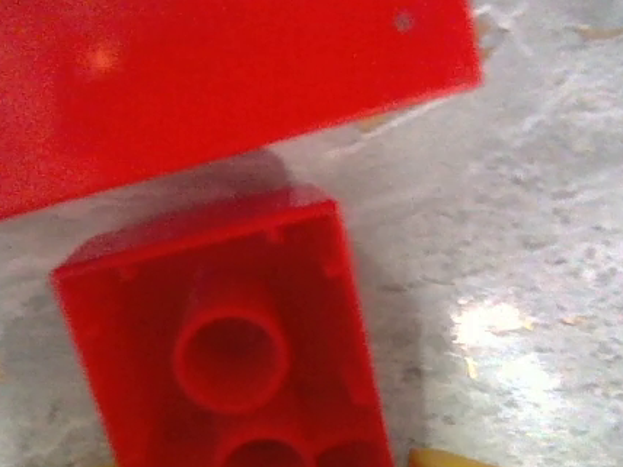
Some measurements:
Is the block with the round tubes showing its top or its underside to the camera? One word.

Underside

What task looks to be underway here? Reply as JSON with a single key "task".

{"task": "picking up or handling toy building blocks"}

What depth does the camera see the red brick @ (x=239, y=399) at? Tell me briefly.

It's 6.6 centimeters away.

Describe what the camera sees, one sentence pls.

A blurry close-up of a red toy building block showing its hollow underside with round tubes, next to another red object on a shiny, mottled grey-white surface.

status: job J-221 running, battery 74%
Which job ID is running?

J-221

